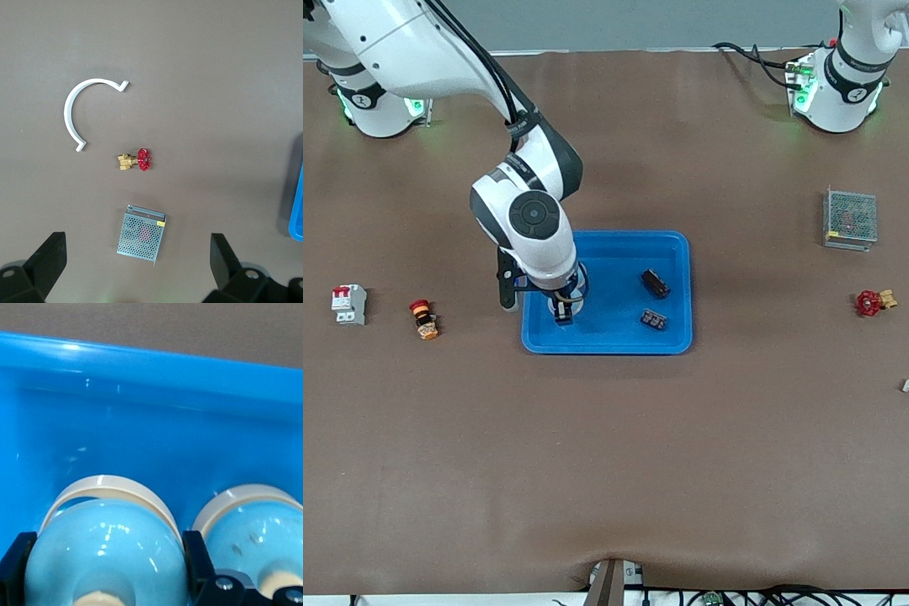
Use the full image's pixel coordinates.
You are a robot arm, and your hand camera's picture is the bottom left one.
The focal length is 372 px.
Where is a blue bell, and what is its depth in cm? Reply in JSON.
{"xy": [104, 559], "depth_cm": 11.6}
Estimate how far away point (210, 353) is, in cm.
18.2
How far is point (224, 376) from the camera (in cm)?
15.2
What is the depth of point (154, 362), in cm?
15.0
